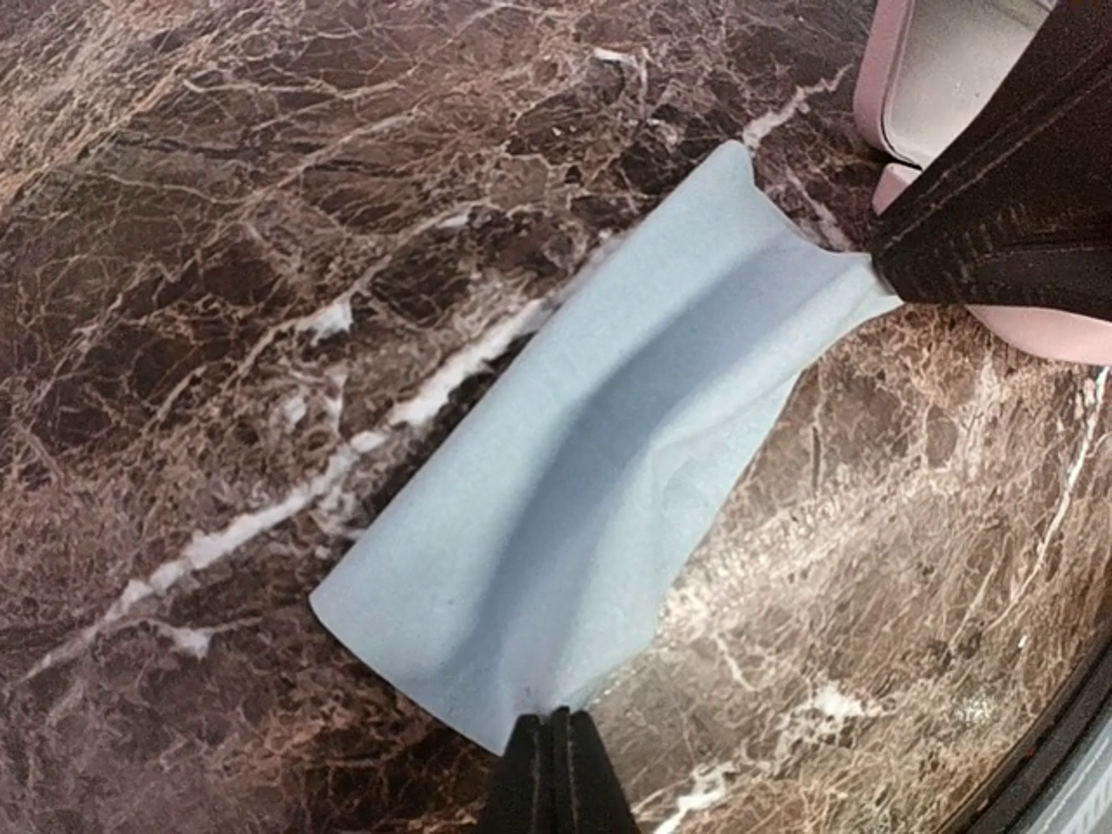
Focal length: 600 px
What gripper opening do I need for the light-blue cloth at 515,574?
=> 5.4 cm.
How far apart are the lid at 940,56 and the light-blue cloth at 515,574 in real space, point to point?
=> 18.1 cm.
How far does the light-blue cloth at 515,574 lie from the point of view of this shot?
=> 11.2 cm.
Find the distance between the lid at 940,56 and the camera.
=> 12.3 cm.
